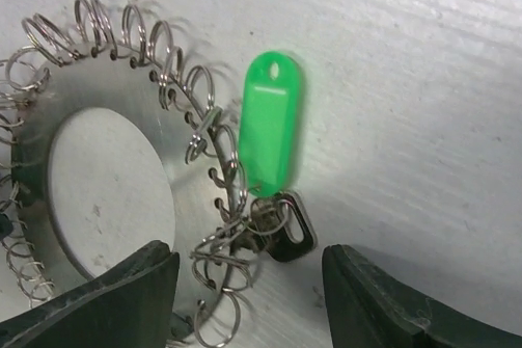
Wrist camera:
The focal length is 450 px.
Q: Treated as a south-up map, would the dark tag seen at column 285, row 236 lie to the north of the green tag seen at column 270, row 124?
A: Yes.
Q: Suppose the photo is turned upside down. Does the dark tag seen at column 285, row 236 end up nearer the bottom than the green tag seen at column 270, row 124?
A: No.
